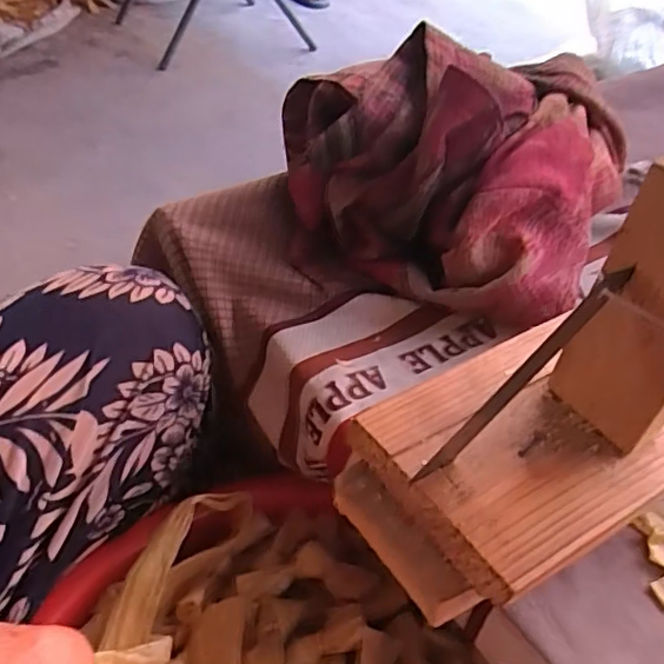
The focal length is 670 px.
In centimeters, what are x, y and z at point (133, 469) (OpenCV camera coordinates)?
(-9.6, 6.7, 32.4)

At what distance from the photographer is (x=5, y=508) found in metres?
0.274

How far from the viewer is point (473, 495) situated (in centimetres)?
24.1

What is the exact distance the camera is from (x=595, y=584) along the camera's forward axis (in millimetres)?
264

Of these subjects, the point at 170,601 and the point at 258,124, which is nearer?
the point at 170,601

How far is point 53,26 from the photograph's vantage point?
159.2cm

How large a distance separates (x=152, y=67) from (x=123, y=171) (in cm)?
46.4

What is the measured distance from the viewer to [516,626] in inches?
9.93

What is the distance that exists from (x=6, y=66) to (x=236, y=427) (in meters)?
1.375

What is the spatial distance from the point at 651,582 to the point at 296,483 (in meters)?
0.197

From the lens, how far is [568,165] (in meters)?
0.359

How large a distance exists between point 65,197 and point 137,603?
0.913 m

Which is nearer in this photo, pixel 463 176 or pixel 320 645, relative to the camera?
pixel 320 645

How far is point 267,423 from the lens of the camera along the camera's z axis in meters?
0.366

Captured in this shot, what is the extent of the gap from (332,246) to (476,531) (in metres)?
0.198

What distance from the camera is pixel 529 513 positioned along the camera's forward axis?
23.8 cm

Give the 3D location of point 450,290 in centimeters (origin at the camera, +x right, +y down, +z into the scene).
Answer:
(6.2, -2.2, 34.9)

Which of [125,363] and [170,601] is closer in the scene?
[125,363]

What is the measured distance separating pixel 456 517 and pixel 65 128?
1237mm

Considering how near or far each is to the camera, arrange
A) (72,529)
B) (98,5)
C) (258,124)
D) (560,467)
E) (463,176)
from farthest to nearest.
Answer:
(98,5), (258,124), (463,176), (72,529), (560,467)

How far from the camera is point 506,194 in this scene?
339 mm

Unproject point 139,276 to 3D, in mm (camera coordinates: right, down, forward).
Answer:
(-95, -28, 328)

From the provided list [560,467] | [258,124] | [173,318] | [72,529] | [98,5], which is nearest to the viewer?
[560,467]
